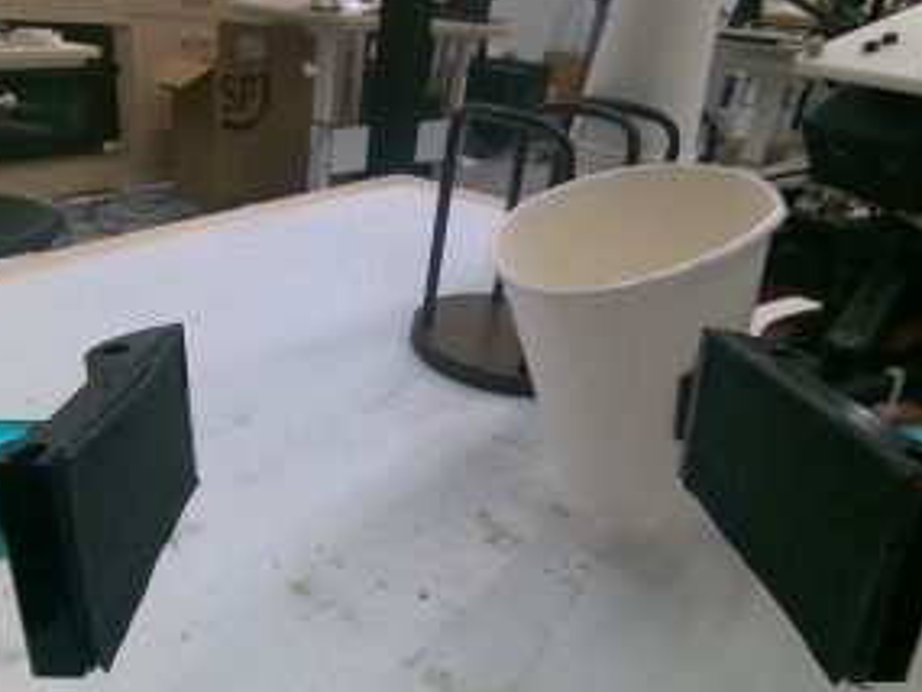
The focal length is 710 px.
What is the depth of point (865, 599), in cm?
6.9
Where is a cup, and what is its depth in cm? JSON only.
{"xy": [635, 341], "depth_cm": 18.6}
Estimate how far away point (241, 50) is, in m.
2.594
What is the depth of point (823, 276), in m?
0.238
